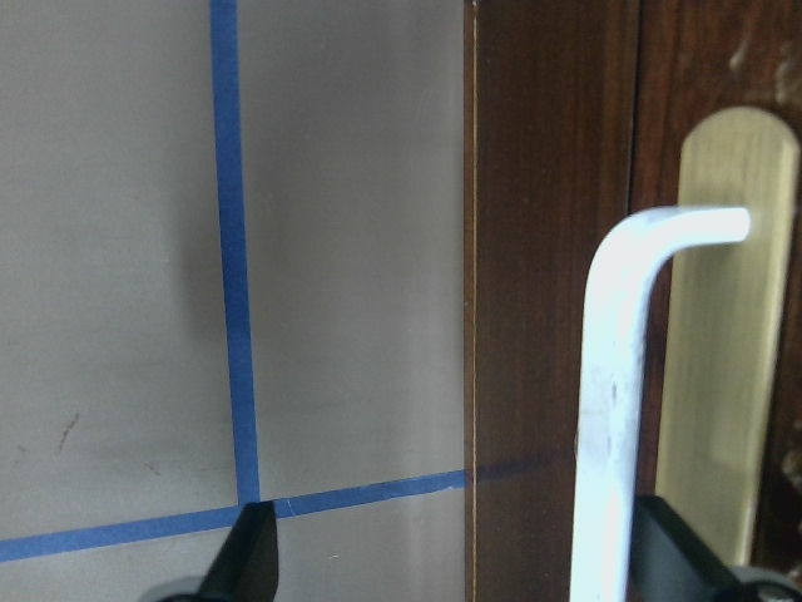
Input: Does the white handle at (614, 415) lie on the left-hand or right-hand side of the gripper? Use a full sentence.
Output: The white handle at (614, 415) lies to the gripper's right.
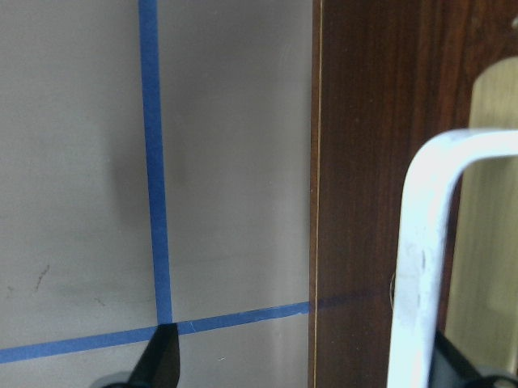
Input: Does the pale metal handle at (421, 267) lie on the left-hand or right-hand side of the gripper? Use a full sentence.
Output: The pale metal handle at (421, 267) lies to the gripper's right.
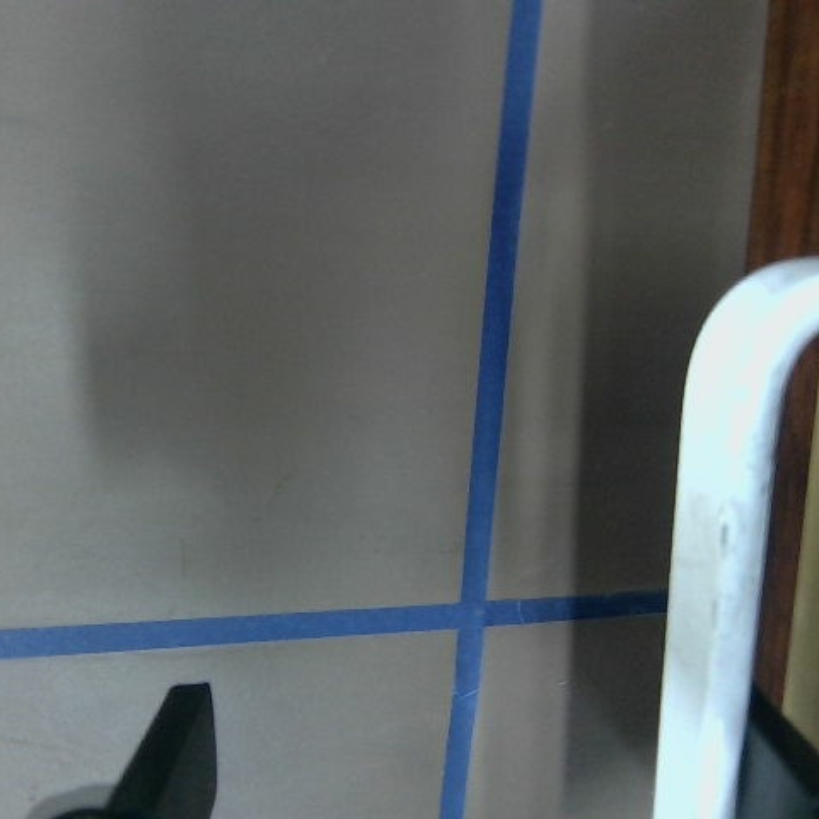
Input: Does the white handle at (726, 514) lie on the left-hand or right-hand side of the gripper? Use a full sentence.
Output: The white handle at (726, 514) lies to the gripper's right.
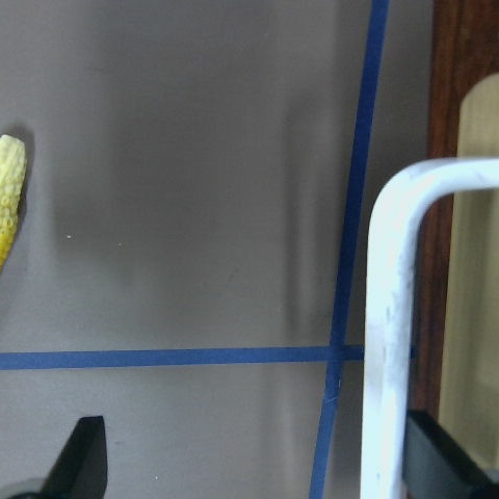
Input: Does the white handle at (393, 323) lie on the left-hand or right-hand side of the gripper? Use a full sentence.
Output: The white handle at (393, 323) lies to the gripper's right.
